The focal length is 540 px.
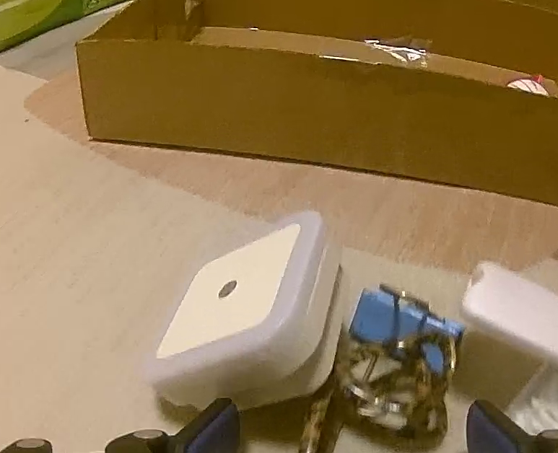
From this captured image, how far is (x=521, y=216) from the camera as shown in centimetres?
27.6

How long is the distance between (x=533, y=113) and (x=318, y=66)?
11.3 cm

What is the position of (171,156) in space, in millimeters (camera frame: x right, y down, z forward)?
(-63, -41, 308)

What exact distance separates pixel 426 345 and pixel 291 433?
0.182ft

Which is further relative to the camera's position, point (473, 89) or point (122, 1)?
point (122, 1)

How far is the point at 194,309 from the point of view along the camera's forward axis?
6.98 inches

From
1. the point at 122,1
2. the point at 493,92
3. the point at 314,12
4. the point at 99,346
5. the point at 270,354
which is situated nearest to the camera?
the point at 270,354

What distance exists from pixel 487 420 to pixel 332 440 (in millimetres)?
68

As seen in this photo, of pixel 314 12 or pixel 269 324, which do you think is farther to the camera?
pixel 314 12

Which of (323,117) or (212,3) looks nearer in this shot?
(323,117)

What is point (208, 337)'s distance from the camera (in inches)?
6.17

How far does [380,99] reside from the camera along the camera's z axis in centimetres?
26.8

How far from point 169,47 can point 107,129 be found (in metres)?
0.072

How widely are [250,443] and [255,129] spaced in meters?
0.176

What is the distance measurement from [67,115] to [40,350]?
20.3cm

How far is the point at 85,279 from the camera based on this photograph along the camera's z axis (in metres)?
0.231

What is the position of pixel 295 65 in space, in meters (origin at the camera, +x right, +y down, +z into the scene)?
(0.007, -0.082, 0.265)

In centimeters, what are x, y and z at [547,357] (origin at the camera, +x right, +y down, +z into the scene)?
(8.6, 4.1, 15.3)

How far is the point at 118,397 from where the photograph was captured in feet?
0.607

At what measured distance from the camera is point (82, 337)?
0.675 feet

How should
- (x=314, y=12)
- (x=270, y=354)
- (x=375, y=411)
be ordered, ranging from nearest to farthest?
(x=270, y=354) → (x=375, y=411) → (x=314, y=12)

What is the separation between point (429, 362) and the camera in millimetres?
170

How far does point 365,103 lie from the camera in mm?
270
